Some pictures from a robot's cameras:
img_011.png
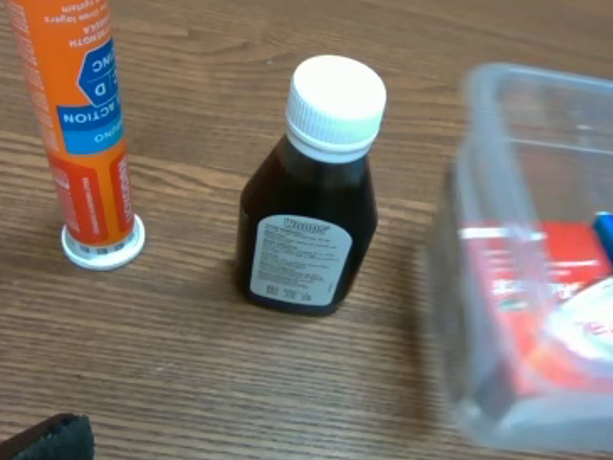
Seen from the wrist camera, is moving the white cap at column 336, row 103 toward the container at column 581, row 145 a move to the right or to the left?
Right
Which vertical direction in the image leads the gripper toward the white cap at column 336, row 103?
Up
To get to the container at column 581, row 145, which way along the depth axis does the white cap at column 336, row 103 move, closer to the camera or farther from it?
Farther
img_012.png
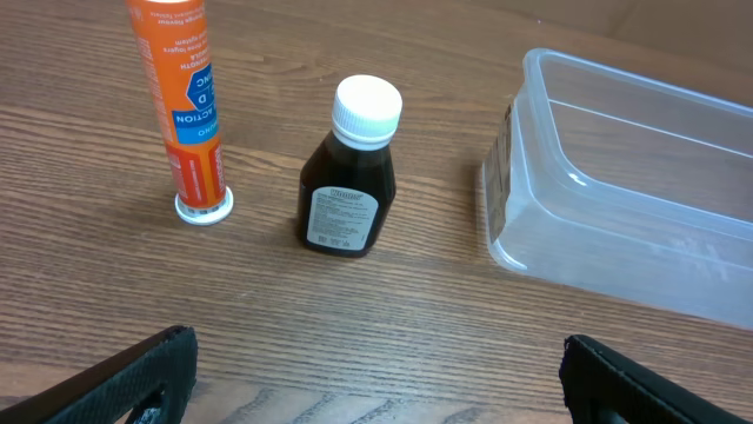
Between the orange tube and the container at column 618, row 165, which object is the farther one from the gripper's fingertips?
The container
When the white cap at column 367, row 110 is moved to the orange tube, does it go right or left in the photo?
Left
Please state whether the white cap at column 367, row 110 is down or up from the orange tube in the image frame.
Down
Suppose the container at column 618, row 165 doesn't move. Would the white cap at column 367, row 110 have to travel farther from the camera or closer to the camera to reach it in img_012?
Farther
